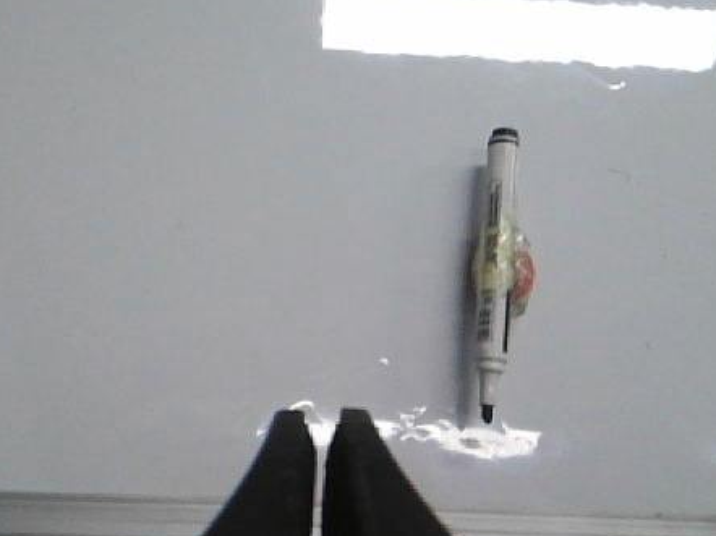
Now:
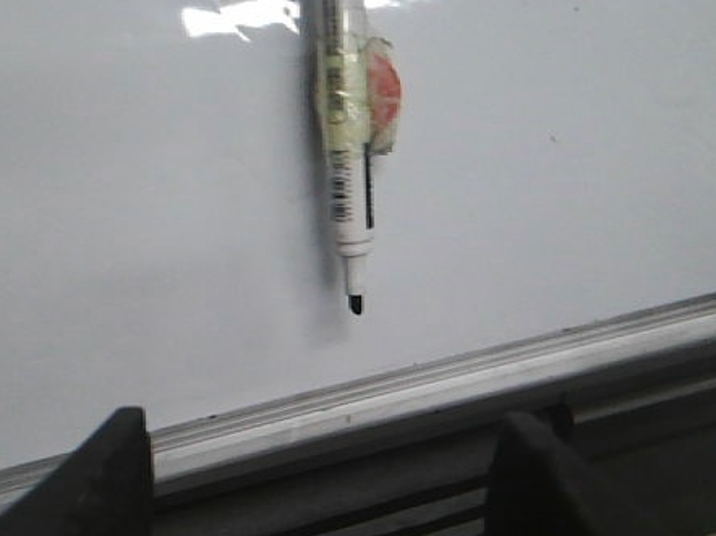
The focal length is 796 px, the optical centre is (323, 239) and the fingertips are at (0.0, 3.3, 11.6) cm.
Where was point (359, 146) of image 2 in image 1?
[504, 290]
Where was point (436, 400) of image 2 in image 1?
out of view
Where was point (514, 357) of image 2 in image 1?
[611, 526]
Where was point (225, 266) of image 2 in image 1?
[387, 374]
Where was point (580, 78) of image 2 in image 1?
[669, 304]
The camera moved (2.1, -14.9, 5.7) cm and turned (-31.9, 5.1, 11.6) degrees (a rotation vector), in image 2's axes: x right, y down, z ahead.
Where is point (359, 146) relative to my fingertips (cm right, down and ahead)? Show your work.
Match in image 1: (504, 290)
Lens distortion: small
Without the rotation = (504, 290) rotated by (31.9, -5.1, -11.6) degrees = (408, -220)
Shift in y = -220 - 146 = -366 px
Pixels from centre = -220 - 239 = -459 px
Depth = (focal length * move down - pixels from centre * move ahead) / shift = (796 * (-14.9) - (-459) * 5.7) / (-366) = (-11860.4 - (-2616.3)) / (-366) = -9244.1 / (-366) = 25.3 cm
Right of the camera = (x - centre x) * depth / focal length = (359 - 323) * 25.3 / 796 = 1.1 cm
Down from the camera = (y - centre y) * depth / focal length = (146 - 239) * 25.3 / 796 = -3.0 cm
From the fingertips = (right, down, depth) - fingertips = (1.1, -3.0, 25.3) - (0.0, 3.3, 11.6) = (1.1, -6.3, 13.7) cm
Between the fingers? no
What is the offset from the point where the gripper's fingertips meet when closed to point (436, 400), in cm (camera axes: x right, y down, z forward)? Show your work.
Match in image 1: out of view, so can't triangulate
Estimated depth ≈ 30.1 cm
Right of the camera = (x - centre x) * depth / focal length = (436 - 323) * 30.1 / 796 = 4.3 cm
Down from the camera = (y - centre y) * depth / focal length = (400 - 239) * 30.1 / 796 = 6.1 cm
From the fingertips = (right, down, depth) - fingertips = (4.3, 6.1, 30.1) - (0.0, 3.3, 11.6) = (4.3, 2.8, 18.5) cm
Between the fingers? no
